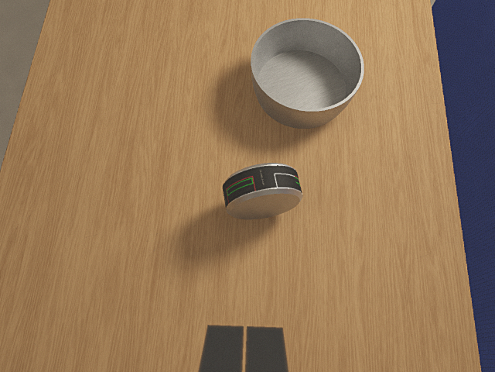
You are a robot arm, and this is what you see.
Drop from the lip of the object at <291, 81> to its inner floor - 2 inches
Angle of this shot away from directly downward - 22 deg
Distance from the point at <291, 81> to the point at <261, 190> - 8 inches
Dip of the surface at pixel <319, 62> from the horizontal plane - 0 deg
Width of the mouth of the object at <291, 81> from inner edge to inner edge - 5 inches
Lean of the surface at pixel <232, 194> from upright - 35 deg
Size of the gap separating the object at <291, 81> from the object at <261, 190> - 3 inches
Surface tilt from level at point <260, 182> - 8 deg
